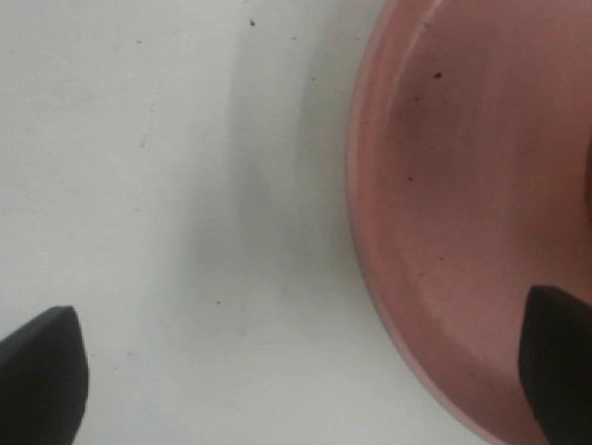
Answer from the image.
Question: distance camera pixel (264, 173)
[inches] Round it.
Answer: Roughly 8in.

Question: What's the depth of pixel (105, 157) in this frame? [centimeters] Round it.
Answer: Roughly 19cm.

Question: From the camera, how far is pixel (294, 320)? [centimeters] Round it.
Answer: Roughly 21cm.

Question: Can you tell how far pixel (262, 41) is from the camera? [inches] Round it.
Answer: Roughly 7in.

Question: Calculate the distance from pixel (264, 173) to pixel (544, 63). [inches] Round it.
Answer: Roughly 4in.

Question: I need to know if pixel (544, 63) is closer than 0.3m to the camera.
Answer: Yep.

